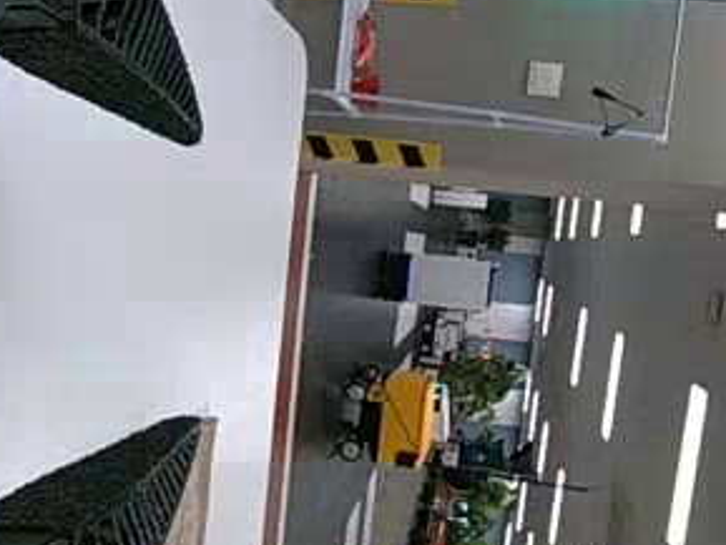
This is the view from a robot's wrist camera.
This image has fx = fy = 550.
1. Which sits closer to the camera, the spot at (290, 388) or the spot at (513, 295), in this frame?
For the spot at (290, 388) versus the spot at (513, 295), closer to the camera is the spot at (290, 388).
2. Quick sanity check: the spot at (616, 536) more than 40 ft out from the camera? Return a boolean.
false
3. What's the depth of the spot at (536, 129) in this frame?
The camera sees the spot at (536, 129) at a depth of 6.5 ft.
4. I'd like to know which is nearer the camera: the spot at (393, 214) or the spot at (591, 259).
Comparing how far the spot at (393, 214) and the spot at (591, 259) are from the camera, the nearer is the spot at (393, 214).
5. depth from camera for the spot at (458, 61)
The image puts the spot at (458, 61) at a depth of 6.8 ft.
